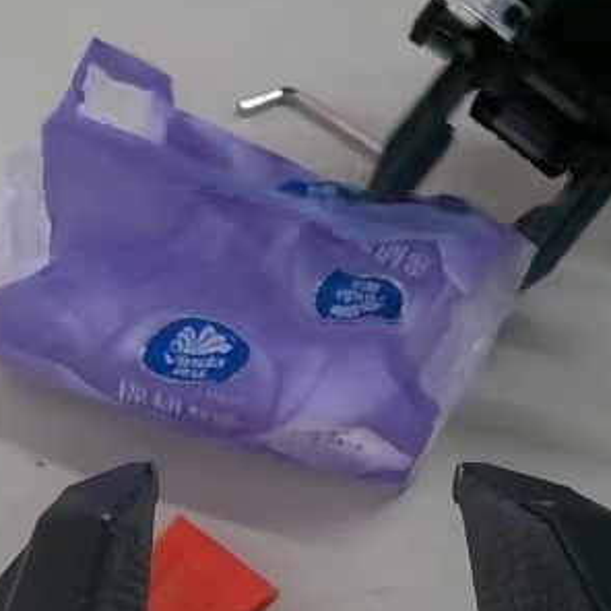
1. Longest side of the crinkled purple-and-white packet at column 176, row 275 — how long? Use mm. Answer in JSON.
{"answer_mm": 134}
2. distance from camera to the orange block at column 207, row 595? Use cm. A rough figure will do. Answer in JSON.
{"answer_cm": 18}
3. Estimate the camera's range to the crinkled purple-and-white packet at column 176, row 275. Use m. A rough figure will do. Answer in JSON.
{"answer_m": 0.21}
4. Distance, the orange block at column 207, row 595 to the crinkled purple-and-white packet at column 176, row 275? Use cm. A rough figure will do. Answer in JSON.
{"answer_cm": 8}
